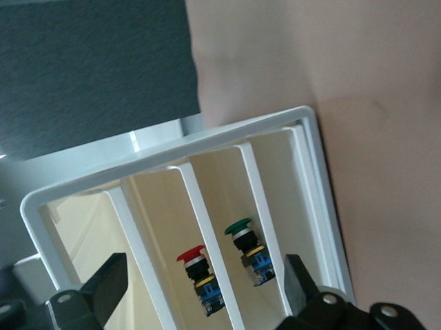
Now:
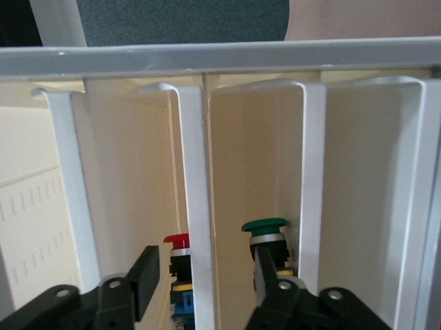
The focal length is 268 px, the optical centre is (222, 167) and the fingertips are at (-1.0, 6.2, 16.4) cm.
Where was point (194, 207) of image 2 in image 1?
[204, 227]
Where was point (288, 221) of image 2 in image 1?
[250, 218]
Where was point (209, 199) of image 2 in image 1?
[211, 221]
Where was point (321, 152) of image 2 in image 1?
[258, 175]
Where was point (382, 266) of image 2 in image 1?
[308, 224]
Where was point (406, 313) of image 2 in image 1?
[325, 244]
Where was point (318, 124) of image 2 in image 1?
[252, 162]
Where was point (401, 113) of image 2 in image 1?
[289, 143]
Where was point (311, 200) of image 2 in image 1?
[261, 201]
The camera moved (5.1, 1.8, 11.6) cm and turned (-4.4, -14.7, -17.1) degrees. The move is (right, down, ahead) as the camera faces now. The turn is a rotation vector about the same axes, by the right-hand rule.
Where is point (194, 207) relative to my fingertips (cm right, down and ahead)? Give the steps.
In image 1: (204, 227)
Lens distortion: small
Without the rotation = (204, 227) rotated by (4.4, 14.7, 17.1) degrees = (258, 209)
Disparity in x = 258 - 194 = 64 px
Pixels from centre = 258 - 222 = 36 px
Depth = (focal length * move right - pixels from centre * move ahead) / disparity = (268 * 5.1 - 36 * 11.6) / 64 = (1366.8 - 417.6) / 64 = 949.2 / 64 = 14.8 cm
Right of the camera = (x - centre x) * depth / focal length = (194 - 222) * 14.8 / 268 = -1.5 cm
Down from the camera = (y - centre y) * depth / focal length = (207 - 167) * 14.8 / 268 = 2.2 cm
From the fingertips = (right, down, depth) - fingertips = (-1.5, 2.2, 14.8) - (-1.0, 6.2, 16.4) = (-0.5, -4.0, -1.6) cm
Between the fingers? no
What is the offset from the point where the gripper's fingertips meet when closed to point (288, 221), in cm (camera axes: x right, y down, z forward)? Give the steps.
In image 1: (250, 218)
Lens distortion: small, but the point shifts too little to triangulate reliably
Depth by eye ≈ 20.1 cm
Right of the camera = (x - centre x) * depth / focal length = (288 - 222) * 20.1 / 268 = 5.0 cm
Down from the camera = (y - centre y) * depth / focal length = (221 - 167) * 20.1 / 268 = 4.1 cm
From the fingertips = (right, down, depth) - fingertips = (5.0, 4.1, 20.1) - (-1.0, 6.2, 16.4) = (6.0, -2.1, 3.7) cm
Between the fingers? no
